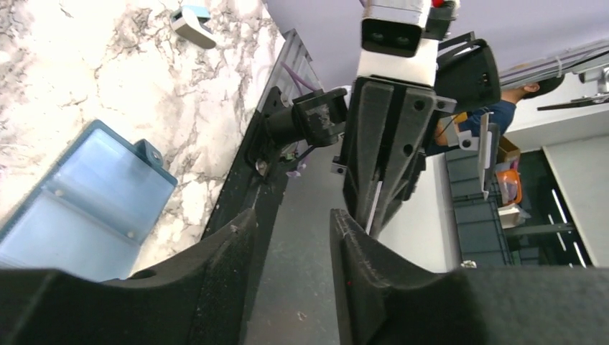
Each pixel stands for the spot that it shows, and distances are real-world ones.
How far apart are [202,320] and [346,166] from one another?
211 millimetres

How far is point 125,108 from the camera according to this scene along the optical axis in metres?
0.331

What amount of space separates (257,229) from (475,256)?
2182mm

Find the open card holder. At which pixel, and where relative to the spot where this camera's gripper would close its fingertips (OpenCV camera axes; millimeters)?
[79,208], offset (-189, 9, 116)

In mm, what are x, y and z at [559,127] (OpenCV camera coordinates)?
(2098, -407, 2558)

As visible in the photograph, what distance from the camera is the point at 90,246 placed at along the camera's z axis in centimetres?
26.3

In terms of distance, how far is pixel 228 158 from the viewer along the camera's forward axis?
1.510 feet

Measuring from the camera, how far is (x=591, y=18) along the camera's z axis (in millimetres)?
610

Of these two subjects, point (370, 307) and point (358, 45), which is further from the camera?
point (358, 45)

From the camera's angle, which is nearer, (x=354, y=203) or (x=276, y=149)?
(x=354, y=203)

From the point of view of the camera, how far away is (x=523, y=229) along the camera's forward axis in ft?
7.877

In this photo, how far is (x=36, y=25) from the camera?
0.273 meters

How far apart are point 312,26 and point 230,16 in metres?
0.245

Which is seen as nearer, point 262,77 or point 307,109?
point 307,109

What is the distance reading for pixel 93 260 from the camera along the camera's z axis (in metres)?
0.262

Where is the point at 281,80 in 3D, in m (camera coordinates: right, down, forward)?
(-0.054, -0.197, 0.642)

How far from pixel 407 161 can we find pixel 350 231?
13.5 cm

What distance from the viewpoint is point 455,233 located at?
7.750 feet
